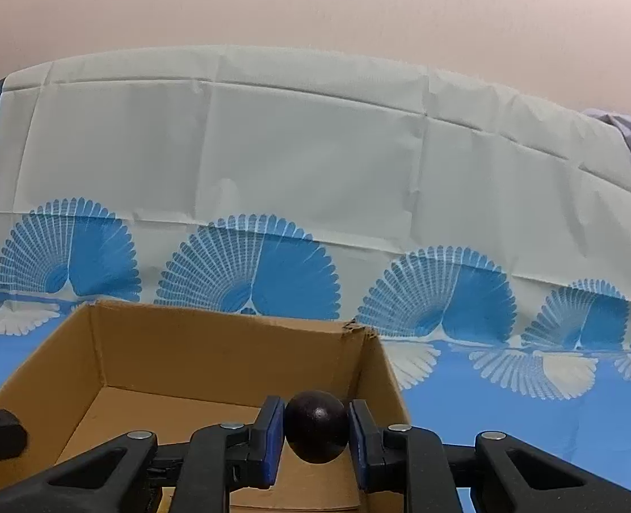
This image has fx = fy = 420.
Operator: How far is the spot at x=494, y=365 from me, looking through this camera?
Robot: 57.5 centimeters.
Operator: Taking the spot at x=93, y=328 as the reference, how far behind it is the spot at x=239, y=185 in depth?
Robot: 22.7 centimeters.
Operator: Tell me if the spot at x=29, y=17 is nearer to the camera than 48 centimeters.
Robot: No.
